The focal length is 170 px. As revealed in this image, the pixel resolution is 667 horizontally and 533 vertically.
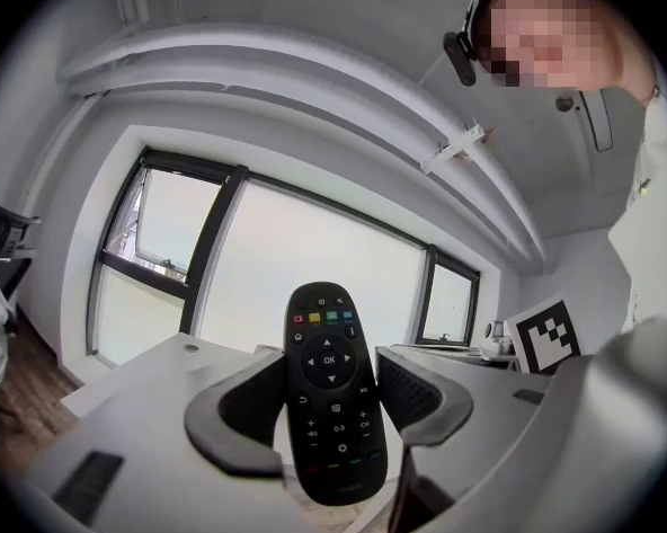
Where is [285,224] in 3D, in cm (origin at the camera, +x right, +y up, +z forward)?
(-32.8, 28.8, 112.5)

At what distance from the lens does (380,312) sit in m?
1.293

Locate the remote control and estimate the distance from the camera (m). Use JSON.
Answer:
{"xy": [332, 423], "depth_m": 0.084}

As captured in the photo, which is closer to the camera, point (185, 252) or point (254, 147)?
point (254, 147)

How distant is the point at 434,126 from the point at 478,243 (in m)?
1.164

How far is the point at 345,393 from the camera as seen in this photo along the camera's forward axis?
95 millimetres

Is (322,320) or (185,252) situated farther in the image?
(185,252)

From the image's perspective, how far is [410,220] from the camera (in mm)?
1150

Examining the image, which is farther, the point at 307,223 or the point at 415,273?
the point at 415,273

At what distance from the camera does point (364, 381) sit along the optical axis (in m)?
0.099

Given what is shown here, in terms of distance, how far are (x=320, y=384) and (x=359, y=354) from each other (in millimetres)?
32

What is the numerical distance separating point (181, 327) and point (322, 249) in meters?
1.044

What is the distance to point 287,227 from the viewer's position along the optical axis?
112.7 cm

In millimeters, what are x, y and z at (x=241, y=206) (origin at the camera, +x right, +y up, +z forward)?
(-621, 409, 1034)

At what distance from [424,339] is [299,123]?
1.888m

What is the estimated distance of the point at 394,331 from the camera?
4.342 feet

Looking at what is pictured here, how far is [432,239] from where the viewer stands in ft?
4.358

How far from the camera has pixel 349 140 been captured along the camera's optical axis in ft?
2.961
